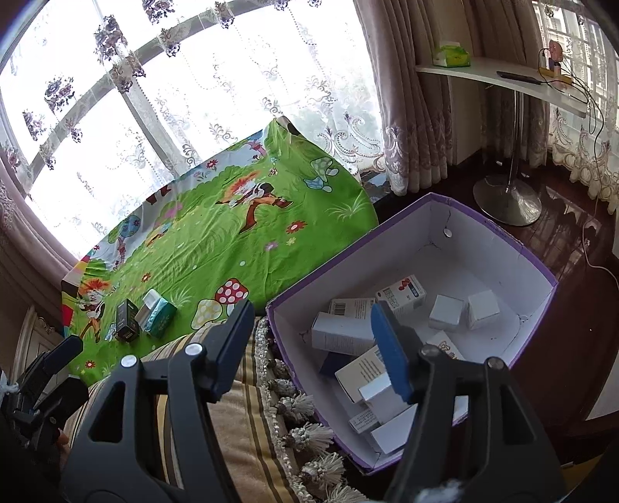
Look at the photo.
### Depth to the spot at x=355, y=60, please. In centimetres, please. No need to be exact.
76 centimeters

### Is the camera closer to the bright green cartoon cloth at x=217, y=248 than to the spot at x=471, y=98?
yes

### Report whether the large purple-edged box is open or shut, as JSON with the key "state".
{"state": "open"}

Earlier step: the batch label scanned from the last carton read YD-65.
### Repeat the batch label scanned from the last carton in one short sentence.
The batch label scanned from the last carton was YD-65.

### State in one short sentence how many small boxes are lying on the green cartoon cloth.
There are two small boxes on the green cartoon cloth.

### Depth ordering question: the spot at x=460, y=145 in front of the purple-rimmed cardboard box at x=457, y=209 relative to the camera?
no

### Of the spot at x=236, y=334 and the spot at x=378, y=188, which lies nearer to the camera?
the spot at x=236, y=334

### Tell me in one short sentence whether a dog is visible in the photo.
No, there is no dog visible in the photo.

